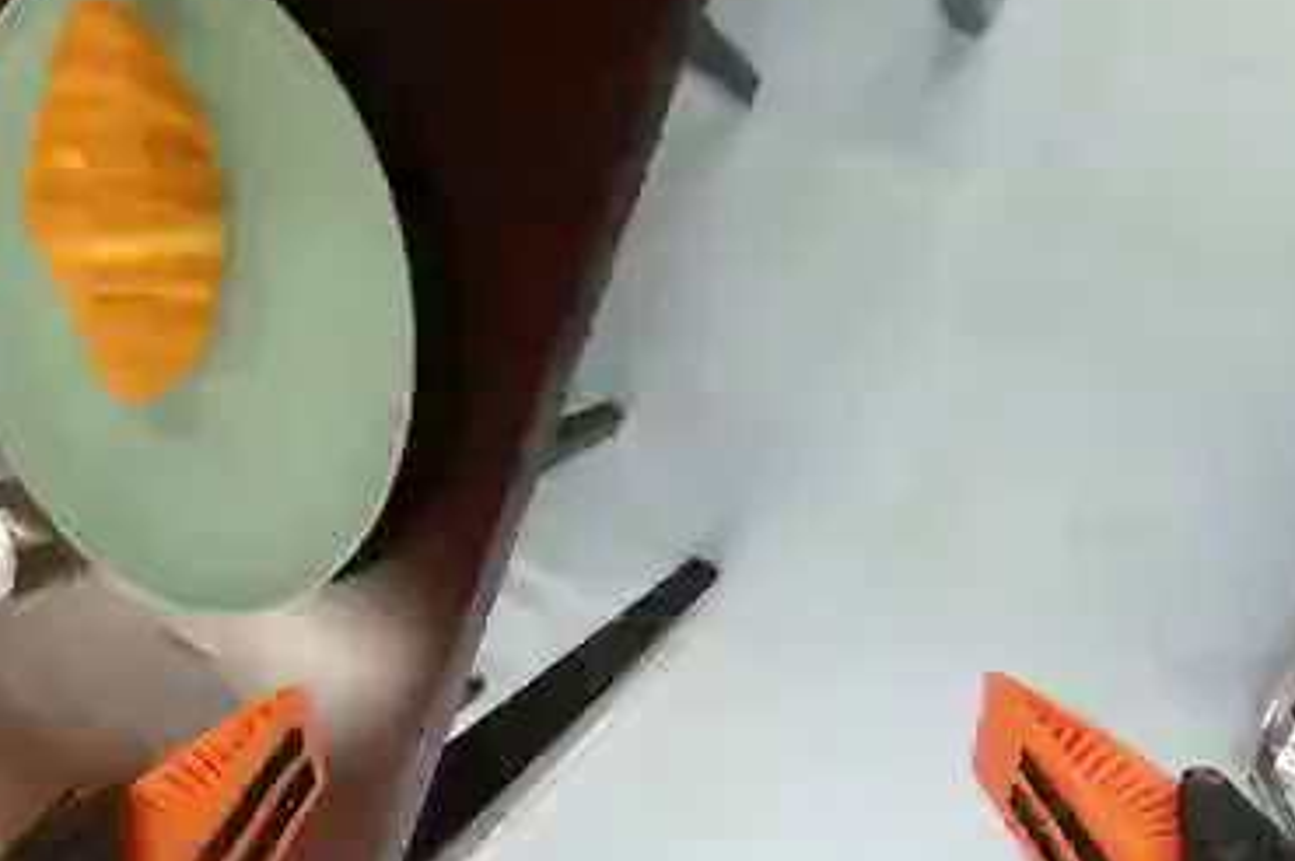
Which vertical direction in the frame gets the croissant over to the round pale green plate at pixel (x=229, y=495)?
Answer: down
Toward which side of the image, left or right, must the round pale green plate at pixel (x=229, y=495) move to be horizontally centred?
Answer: right
